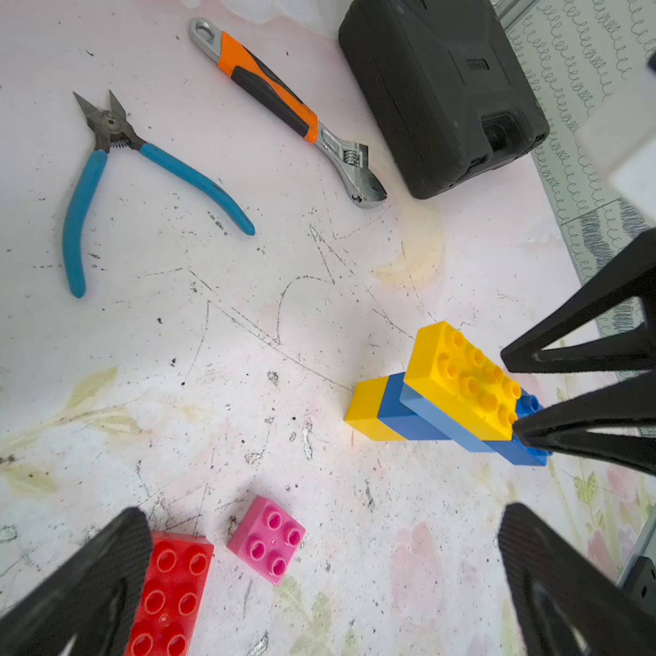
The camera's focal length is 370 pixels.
Can you tell how far the pink brick at [268, 536] is from the camera? -> In camera coordinates, the pink brick at [268, 536] has a depth of 8.4 inches.
If you want to line up with the pink brick at [268, 536], is it a left or a right move? -> Relative to the end effector, the pink brick at [268, 536] falls on the left.
In image terms, is the black case at [428, 53] left of the end effector? True or false? -> False
What's the range from the camera to the black case at [428, 53]? -> The black case at [428, 53] lies at roughly 13.6 inches from the camera.
which way in the cam pic up or down so the jaws face the pink brick at [268, 536] -> In this camera frame, the fingers aim at the pink brick at [268, 536] once they move down.
Need the vertical delta between the gripper's pointing axis and the black case at [428, 53] in gripper coordinates. -> Looking through the wrist camera, the vertical separation between the gripper's forward line and the black case at [428, 53] is 5.5 inches up.
